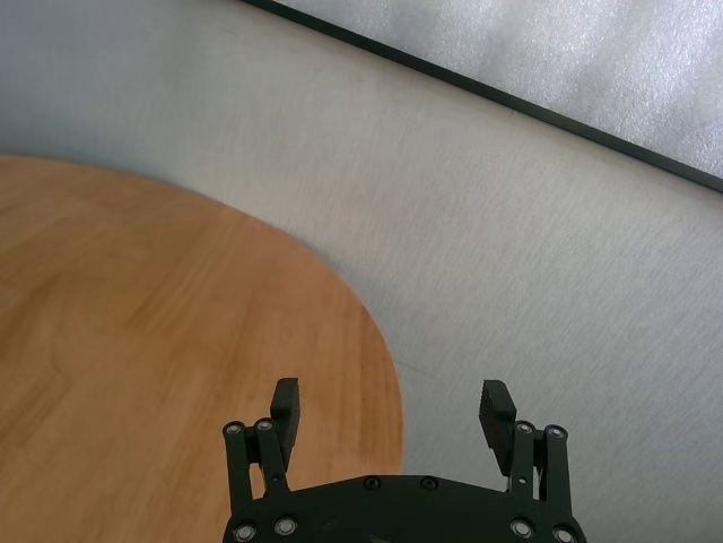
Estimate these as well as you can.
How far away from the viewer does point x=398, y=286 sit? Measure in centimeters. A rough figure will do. Looks like 58 centimeters.
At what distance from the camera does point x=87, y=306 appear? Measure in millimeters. Looks like 356 millimeters.
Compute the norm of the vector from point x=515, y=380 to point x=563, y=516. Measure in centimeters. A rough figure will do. I'd say 53 centimeters.
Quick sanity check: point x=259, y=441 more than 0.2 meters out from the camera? No.
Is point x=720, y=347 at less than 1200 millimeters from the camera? Yes.
